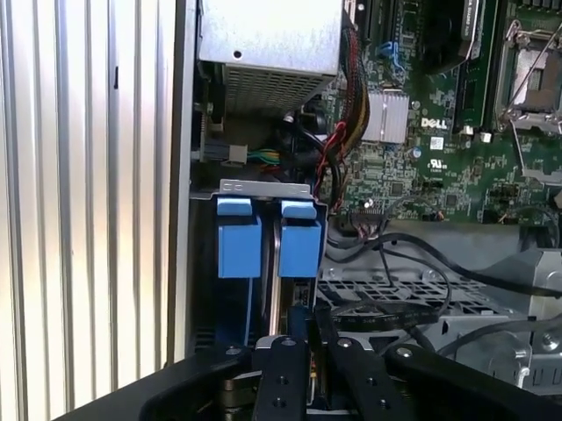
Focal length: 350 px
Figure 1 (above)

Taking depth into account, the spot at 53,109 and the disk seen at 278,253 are 240 mm apart.
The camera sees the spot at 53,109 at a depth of 283 mm.
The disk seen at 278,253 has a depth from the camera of 176 mm.
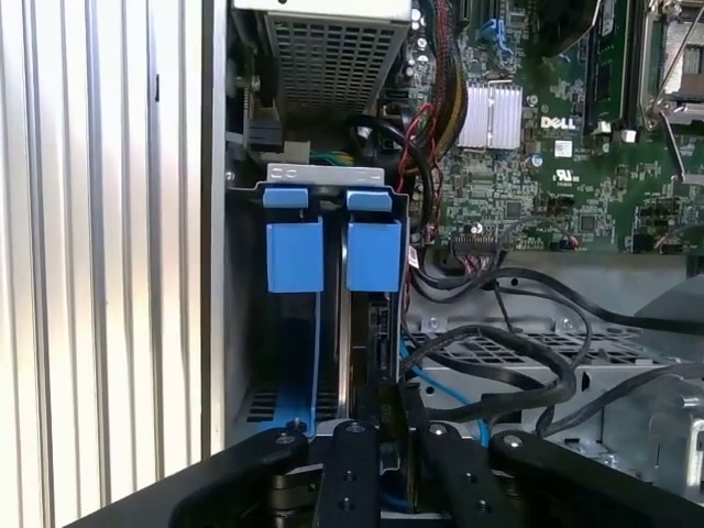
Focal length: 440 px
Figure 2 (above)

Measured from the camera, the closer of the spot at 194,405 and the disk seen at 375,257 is the disk seen at 375,257.
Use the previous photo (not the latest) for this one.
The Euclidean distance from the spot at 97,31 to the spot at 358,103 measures 223 mm.
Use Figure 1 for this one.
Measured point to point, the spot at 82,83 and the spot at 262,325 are 248 mm apart.
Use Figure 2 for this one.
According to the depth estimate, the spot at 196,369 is 315 mm from the camera.
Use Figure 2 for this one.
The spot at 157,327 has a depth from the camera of 310 mm.
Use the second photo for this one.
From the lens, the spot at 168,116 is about 304 mm away.
